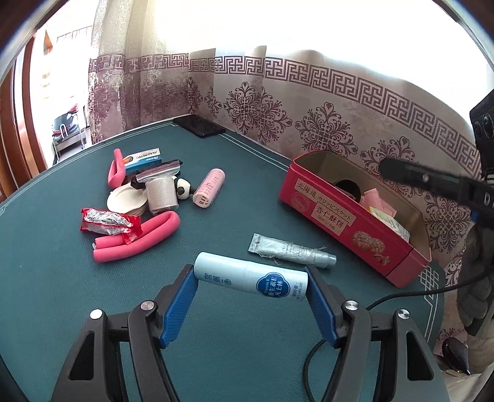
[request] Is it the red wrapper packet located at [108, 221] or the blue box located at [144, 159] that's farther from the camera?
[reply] The blue box is deeper.
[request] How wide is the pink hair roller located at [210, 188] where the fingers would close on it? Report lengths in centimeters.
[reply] My estimate is 2.7cm.
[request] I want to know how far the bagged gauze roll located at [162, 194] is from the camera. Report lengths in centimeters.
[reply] The camera is 21.9cm from the bagged gauze roll located at [162, 194].
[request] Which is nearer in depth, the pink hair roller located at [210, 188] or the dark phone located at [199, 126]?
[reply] The pink hair roller is nearer the lens.
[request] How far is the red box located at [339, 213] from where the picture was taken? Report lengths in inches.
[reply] Roughly 8.8in from the viewpoint.
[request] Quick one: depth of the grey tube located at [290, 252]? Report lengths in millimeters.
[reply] It's about 217mm away.
